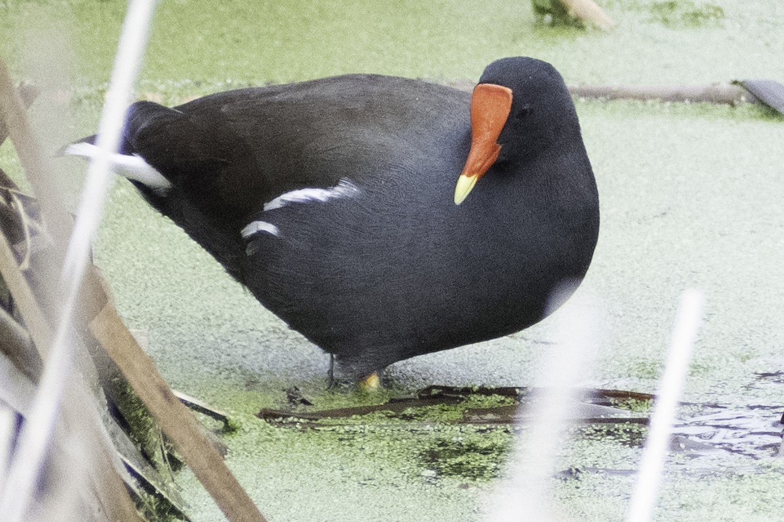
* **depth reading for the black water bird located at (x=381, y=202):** 68 centimeters
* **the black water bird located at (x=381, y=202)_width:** 12 centimeters
